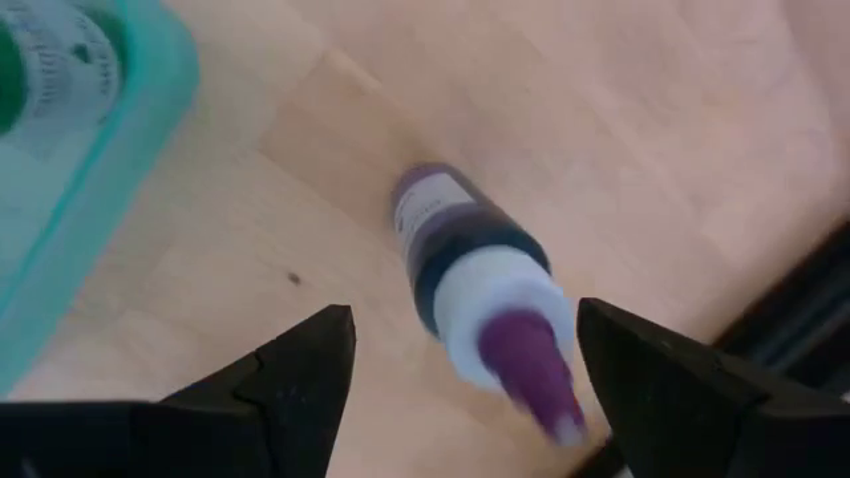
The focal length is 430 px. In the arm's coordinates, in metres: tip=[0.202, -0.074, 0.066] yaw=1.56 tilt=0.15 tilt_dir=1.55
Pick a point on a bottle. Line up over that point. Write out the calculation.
Bottle: pixel (494, 310)
Where the gripper would land: (468, 313)
Gap right in the picture ≈ 0.000 m
Gap up in the picture ≈ 0.013 m
Picture right, in the arm's axes = (cos(yaw), sin(yaw)) = (cos(1.56), sin(1.56)) = (0.011, 1.000)
Picture up, in the arm's axes = (-sin(yaw), cos(yaw)) = (-1.000, 0.011)
Move = gap right × picture right + gap up × picture up = 0.000 × (0.011, 1.000) + 0.013 × (-1.000, 0.011) = (-0.013, 0.000) m
Target = tip + move = (0.202, -0.074) + (-0.013, 0.000) = (0.189, -0.074) m
Length of the move = √((-0.013)² + 0.000²) = 0.013 m
Already lined up (within 0.02 m)? 0.013 < 0.02, so yes
